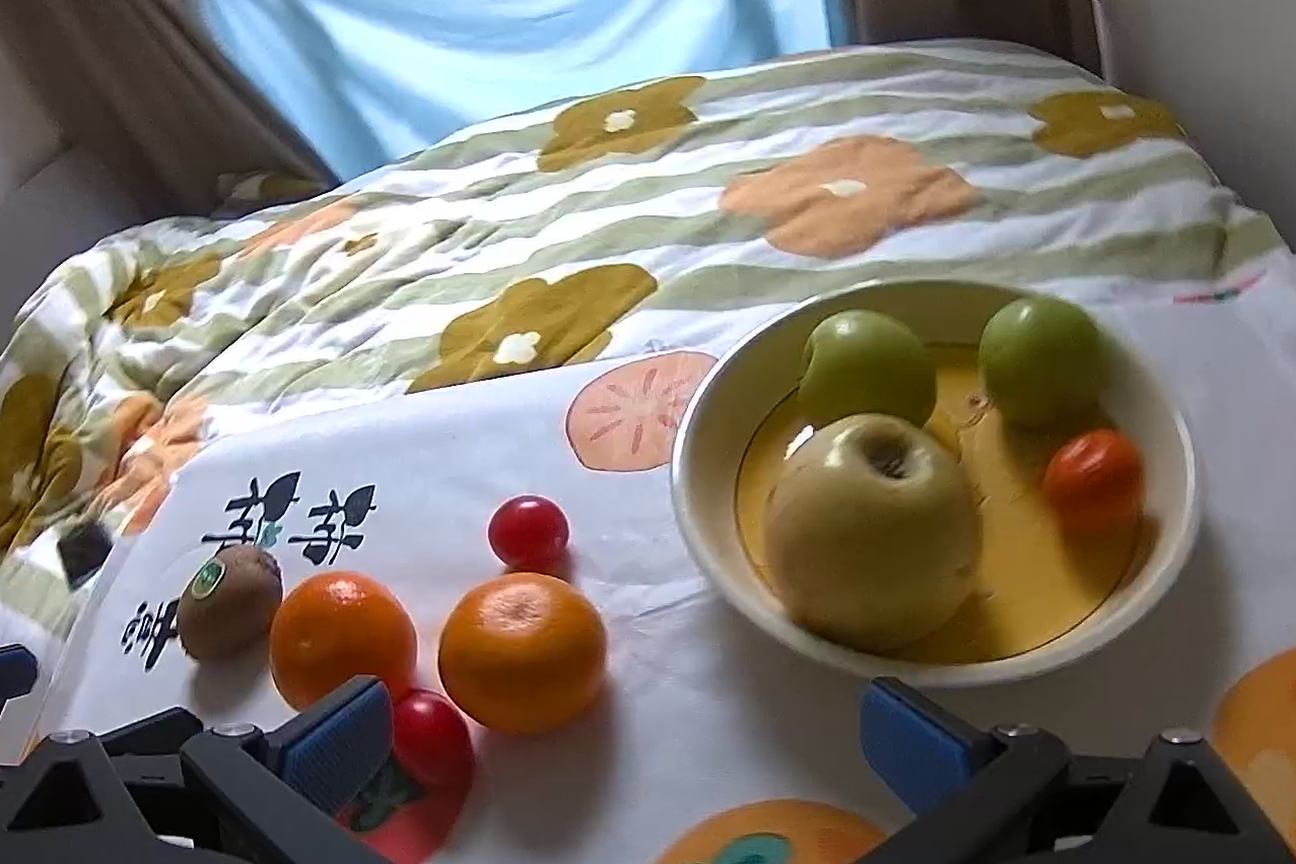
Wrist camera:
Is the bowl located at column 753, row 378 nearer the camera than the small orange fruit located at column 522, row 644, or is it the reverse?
small orange fruit
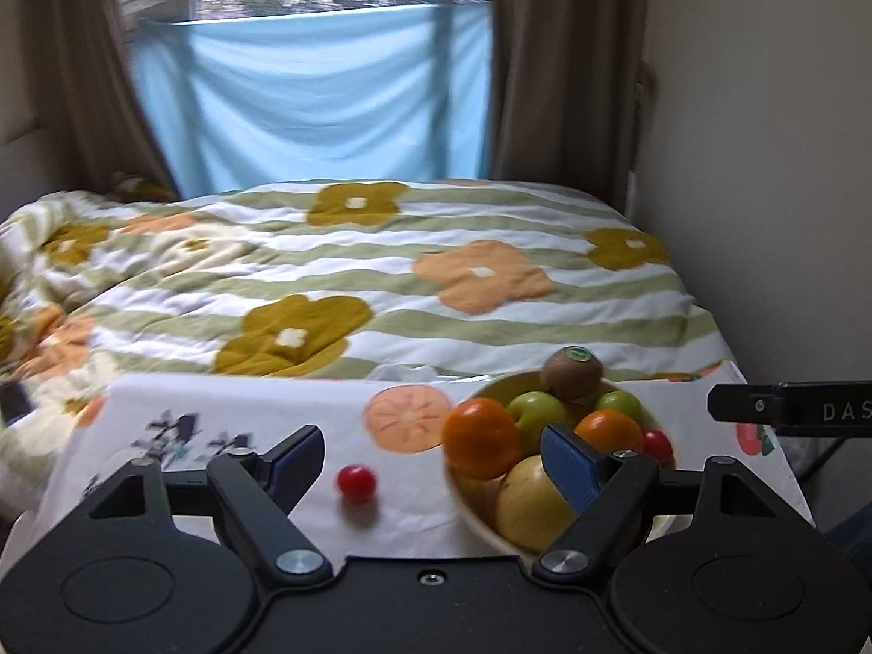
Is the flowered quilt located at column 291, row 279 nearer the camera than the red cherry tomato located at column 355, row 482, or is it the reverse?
red cherry tomato
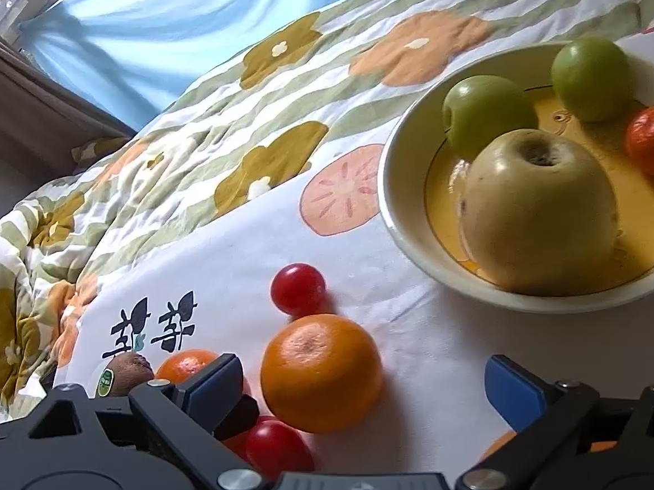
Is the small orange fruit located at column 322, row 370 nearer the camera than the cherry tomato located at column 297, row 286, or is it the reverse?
small orange fruit
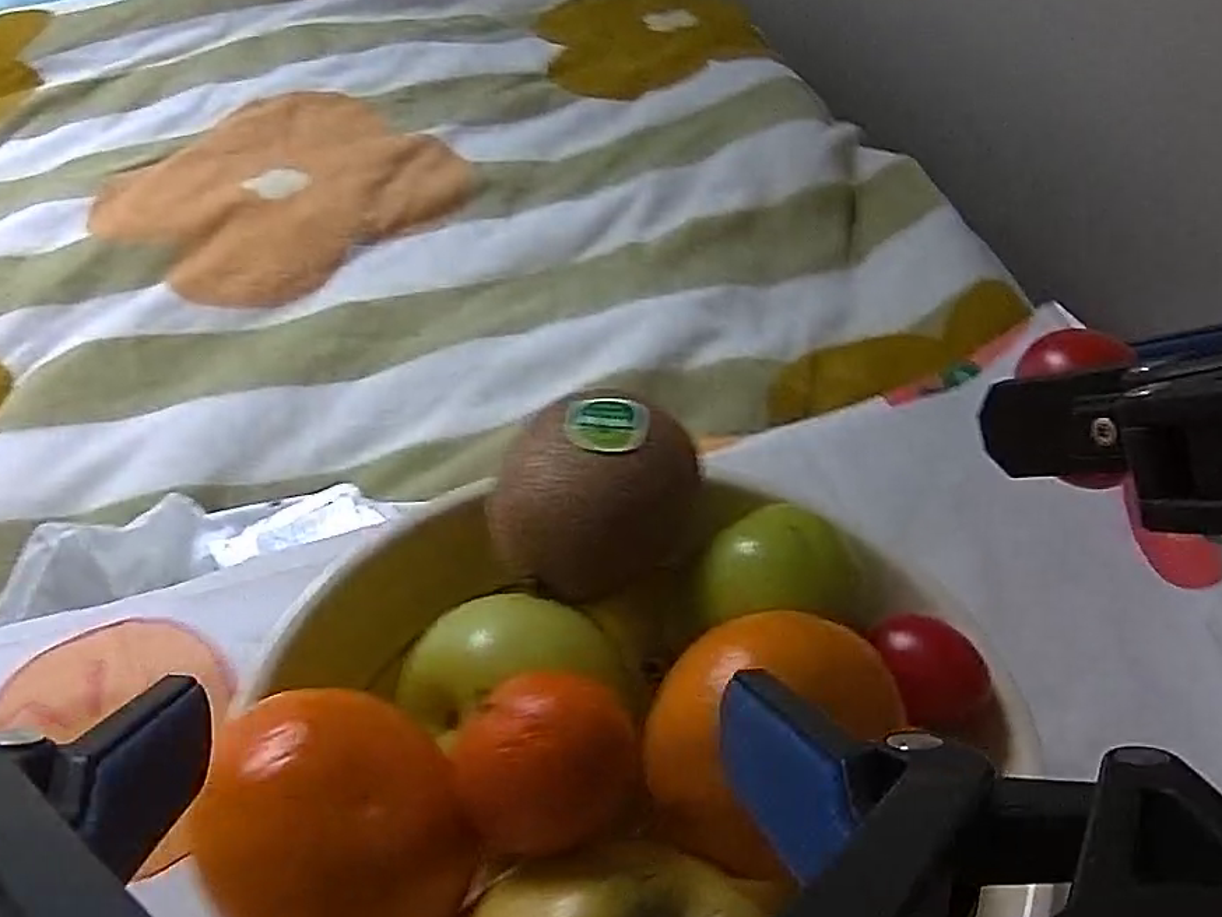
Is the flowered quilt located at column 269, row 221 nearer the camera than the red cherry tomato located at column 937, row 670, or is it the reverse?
red cherry tomato
